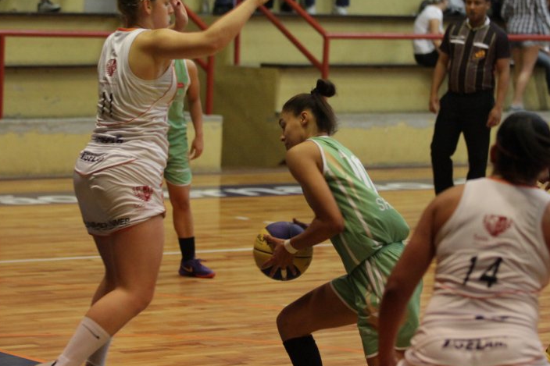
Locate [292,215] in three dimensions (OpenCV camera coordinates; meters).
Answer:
(0.16, 0.30, 12.87)

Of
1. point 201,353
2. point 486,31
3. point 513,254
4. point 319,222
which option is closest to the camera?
point 513,254

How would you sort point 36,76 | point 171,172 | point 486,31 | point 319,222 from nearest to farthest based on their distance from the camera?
point 319,222
point 171,172
point 486,31
point 36,76

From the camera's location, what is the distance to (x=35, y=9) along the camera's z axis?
1721 centimetres

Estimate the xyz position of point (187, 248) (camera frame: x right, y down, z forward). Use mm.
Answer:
(-612, 457, 9851)

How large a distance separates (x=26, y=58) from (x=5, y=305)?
809 centimetres

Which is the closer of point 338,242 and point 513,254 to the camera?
point 513,254

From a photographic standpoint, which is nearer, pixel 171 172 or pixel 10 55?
pixel 171 172

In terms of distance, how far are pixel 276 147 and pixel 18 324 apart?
360 inches

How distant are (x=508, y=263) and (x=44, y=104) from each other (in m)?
12.8

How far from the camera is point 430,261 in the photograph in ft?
12.9

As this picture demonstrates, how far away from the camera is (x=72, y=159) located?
1553cm

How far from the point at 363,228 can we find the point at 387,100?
42.9ft

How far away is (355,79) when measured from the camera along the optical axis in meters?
18.0

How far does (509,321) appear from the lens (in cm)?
383

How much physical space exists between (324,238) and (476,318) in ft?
4.52

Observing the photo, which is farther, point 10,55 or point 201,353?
point 10,55

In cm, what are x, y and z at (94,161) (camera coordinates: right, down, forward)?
(-71, -9, 558)

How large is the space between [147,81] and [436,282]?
1.93m

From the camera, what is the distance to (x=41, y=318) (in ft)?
27.4

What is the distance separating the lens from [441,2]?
18660mm

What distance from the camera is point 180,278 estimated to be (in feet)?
32.3

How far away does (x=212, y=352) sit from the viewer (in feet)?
24.8
